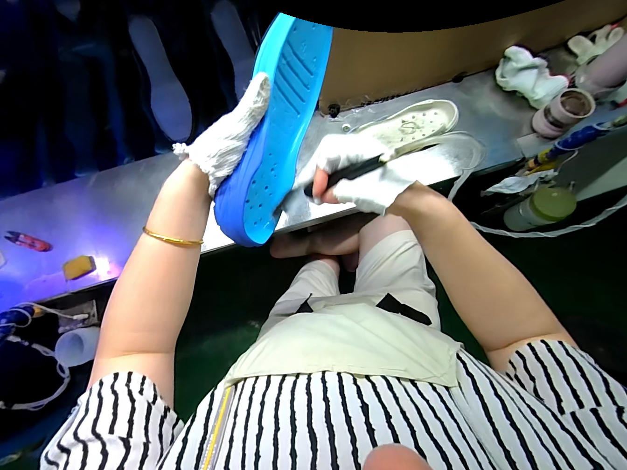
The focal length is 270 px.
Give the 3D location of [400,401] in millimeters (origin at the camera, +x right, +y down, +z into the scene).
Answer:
(58, 110, 178)

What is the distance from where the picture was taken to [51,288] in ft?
1.79

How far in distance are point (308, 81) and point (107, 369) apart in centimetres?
38.4

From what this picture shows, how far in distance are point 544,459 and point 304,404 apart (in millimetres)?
140

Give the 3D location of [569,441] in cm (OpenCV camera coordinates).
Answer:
(15.5, 12.6, 16.4)

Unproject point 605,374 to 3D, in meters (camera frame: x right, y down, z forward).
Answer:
(0.233, 0.112, 0.215)

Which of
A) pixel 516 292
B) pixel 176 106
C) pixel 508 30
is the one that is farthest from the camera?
pixel 176 106

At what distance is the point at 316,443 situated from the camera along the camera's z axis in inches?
6.02

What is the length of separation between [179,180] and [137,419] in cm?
21.1

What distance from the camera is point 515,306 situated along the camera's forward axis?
271 millimetres

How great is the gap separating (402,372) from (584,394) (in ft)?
0.44

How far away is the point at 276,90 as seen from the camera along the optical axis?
0.30 metres

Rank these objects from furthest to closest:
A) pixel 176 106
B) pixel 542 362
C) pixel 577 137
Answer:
pixel 176 106 > pixel 577 137 > pixel 542 362

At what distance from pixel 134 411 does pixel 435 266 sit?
0.31m

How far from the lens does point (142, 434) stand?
0.20 meters

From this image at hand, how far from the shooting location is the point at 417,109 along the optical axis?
564 mm

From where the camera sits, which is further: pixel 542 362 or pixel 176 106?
pixel 176 106

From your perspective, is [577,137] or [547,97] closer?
[577,137]

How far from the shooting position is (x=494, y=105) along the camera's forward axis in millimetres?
598

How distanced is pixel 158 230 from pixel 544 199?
2.472ft

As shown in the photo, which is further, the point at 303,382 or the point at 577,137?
the point at 577,137

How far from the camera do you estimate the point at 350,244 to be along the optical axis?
0.68 metres

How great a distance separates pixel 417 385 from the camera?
0.669 feet
